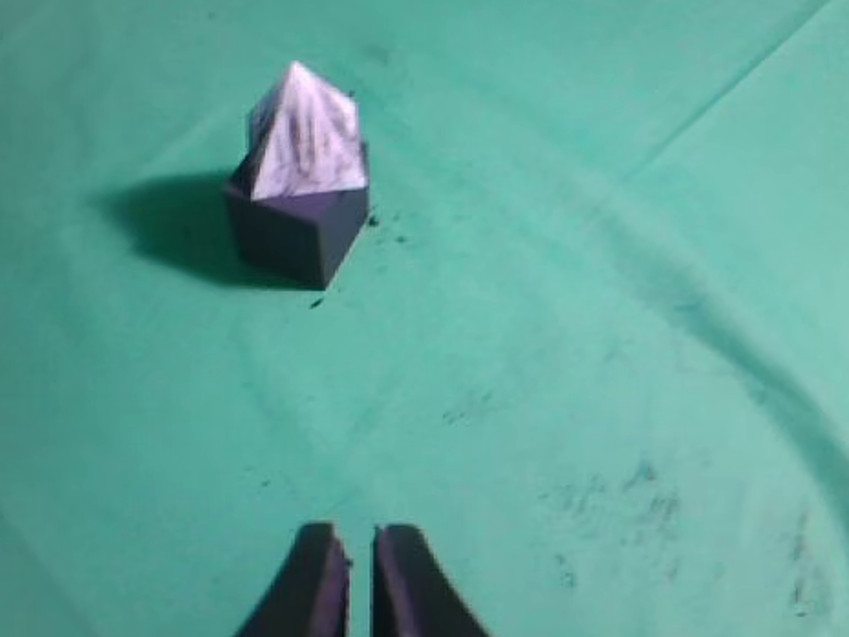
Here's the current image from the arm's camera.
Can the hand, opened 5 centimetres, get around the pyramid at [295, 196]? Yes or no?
No
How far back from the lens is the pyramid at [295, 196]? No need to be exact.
Its depth is about 0.46 metres.
